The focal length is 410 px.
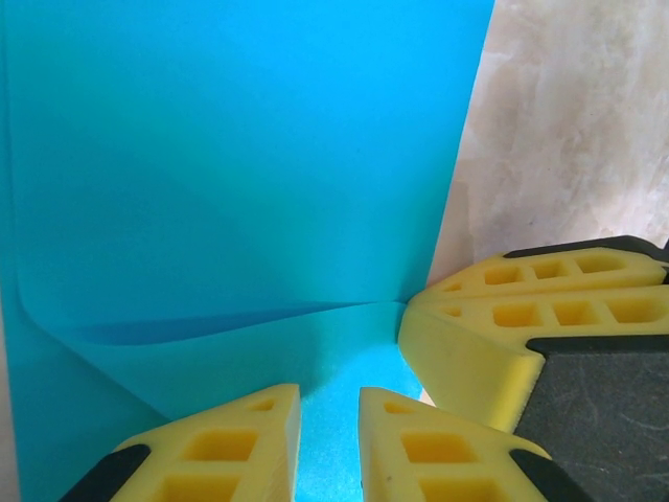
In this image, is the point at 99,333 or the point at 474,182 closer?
the point at 99,333

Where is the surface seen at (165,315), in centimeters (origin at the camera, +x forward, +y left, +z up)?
(7.6, 3.0, -1.1)

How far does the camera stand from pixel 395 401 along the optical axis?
0.267 ft

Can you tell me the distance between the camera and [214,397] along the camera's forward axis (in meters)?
0.09

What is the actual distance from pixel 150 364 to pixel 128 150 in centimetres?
3.8

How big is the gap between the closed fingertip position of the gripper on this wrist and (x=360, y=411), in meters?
0.008

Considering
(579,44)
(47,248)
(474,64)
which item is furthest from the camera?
(579,44)

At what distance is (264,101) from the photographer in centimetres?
7.5

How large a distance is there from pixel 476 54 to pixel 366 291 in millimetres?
69

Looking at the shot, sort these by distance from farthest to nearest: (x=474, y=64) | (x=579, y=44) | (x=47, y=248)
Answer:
(x=579, y=44)
(x=474, y=64)
(x=47, y=248)

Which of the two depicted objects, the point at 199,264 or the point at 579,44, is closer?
the point at 199,264

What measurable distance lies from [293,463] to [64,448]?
41 millimetres

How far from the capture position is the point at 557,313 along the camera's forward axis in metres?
0.08

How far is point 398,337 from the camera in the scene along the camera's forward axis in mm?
113

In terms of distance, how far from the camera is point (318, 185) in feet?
0.29

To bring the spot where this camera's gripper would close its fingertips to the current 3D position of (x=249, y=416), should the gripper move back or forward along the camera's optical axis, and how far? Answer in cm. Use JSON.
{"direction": "back", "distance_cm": 2.0}

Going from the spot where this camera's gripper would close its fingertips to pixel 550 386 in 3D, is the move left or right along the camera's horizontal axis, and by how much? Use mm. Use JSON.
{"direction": "right", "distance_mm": 39}

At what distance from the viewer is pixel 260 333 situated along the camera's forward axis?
0.289 feet

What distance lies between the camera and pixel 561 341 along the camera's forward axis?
0.07 m

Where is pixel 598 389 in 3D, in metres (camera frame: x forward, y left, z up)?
(0.070, -0.047, -0.023)

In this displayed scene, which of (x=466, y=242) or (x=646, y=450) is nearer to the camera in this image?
(x=646, y=450)

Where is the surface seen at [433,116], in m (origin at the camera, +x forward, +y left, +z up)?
(0.104, -0.027, 0.035)

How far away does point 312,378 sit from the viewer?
10.0 centimetres

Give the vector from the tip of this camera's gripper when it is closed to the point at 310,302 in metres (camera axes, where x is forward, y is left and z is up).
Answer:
(0.001, 0.005, 0.023)

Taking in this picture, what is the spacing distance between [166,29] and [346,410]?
0.314ft

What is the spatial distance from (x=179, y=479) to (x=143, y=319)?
28 millimetres

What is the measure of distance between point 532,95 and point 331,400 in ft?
0.37
